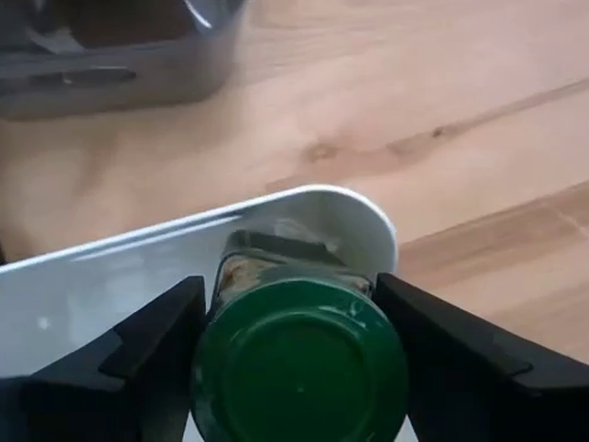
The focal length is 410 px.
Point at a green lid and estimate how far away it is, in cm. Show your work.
Pixel: (300, 362)
Opposite edges: (195, 359), (404, 359)
Size in the image = 404 - 195 = 209 px
Actual size: about 4.0 cm
Depth = focal length * actual size / size in the image = 410 * 4.0 / 209 = 7.8 cm
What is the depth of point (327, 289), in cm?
7.8
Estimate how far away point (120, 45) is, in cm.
18.9
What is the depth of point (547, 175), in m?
0.196
